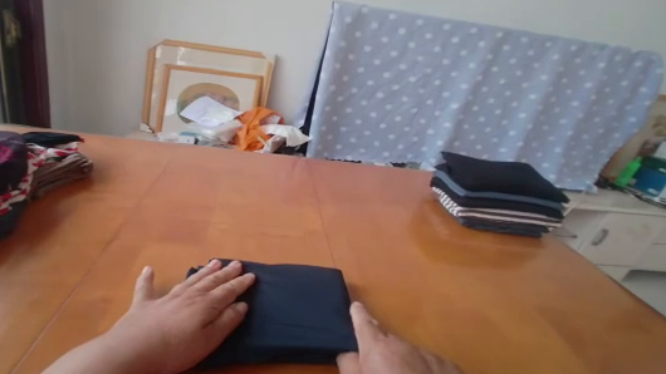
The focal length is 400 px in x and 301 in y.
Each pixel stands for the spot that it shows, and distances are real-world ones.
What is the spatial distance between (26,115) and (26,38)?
36.3 centimetres

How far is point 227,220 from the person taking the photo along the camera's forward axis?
0.62m

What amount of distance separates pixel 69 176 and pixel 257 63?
43.71 inches

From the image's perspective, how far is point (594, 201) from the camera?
1.86 metres

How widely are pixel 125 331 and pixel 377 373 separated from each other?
0.20m

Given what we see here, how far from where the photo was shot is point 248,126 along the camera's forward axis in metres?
1.43

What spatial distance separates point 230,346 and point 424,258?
1.163 ft

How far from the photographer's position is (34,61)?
1.20 m

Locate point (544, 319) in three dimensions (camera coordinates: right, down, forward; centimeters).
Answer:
(25.0, 20.7, 54.1)

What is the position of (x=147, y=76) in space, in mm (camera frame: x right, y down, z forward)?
(-747, -594, 1487)

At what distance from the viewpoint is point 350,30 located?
1.26m

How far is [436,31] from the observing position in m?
1.35

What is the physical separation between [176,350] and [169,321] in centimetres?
2.9

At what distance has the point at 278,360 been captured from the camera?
379 mm

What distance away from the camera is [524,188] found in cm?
74.5

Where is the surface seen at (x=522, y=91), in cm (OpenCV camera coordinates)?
(72.3, -50.1, 158.3)

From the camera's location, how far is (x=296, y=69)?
5.251 ft

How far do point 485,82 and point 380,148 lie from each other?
1.670ft
